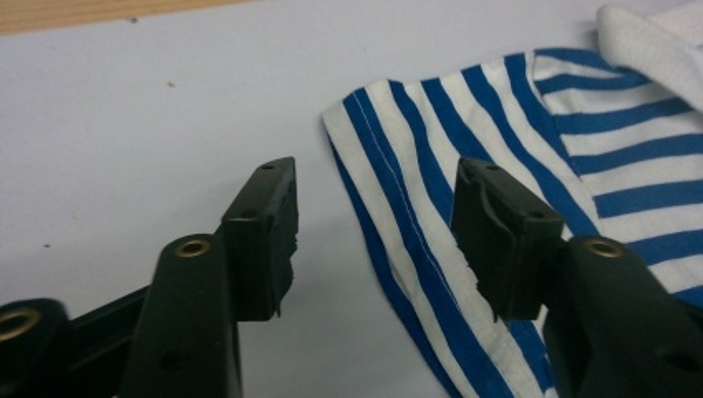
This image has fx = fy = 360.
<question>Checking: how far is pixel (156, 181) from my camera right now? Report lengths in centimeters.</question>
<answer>12 centimeters.</answer>
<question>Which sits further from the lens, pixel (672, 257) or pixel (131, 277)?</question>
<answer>Pixel (672, 257).</answer>
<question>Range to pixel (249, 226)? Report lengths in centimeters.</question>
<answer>7 centimeters.</answer>
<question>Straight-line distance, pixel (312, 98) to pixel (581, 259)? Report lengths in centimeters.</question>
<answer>11 centimeters.</answer>
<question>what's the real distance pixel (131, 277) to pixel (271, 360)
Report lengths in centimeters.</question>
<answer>5 centimeters.</answer>
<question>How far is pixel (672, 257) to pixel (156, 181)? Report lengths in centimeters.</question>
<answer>18 centimeters.</answer>
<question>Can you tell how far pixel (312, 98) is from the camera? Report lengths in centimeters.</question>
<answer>14 centimeters.</answer>
